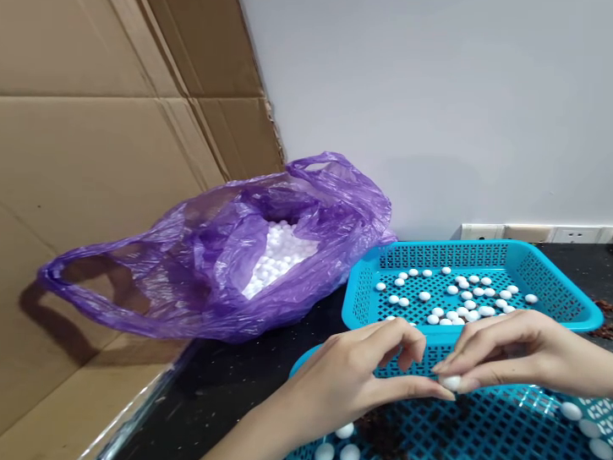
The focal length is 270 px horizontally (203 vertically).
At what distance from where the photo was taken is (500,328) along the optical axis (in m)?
0.163

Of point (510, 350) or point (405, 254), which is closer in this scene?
point (510, 350)

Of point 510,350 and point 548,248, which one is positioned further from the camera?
point 548,248

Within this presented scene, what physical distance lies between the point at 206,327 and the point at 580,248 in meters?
0.644

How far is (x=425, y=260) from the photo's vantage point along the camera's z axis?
0.420 meters

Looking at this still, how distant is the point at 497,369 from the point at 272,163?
0.471 m

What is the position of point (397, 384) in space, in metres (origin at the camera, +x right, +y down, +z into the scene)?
(0.061, 0.139, 0.179)

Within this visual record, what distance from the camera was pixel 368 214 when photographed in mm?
348

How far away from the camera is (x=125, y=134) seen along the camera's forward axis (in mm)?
454

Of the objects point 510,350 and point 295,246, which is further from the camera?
point 295,246

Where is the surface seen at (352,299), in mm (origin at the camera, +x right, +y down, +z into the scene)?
(55, 112, 330)

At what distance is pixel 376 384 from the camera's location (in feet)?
0.609

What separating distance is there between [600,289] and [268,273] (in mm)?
505

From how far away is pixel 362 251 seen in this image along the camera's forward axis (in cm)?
32.5

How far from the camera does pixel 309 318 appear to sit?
1.279 feet

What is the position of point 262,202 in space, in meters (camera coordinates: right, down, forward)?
(-0.071, -0.064, 0.510)

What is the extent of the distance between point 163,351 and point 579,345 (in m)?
0.434

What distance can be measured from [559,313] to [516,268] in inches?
4.35

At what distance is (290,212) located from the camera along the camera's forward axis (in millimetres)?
547

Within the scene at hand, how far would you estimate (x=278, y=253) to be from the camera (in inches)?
19.18

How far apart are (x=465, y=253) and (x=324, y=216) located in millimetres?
253
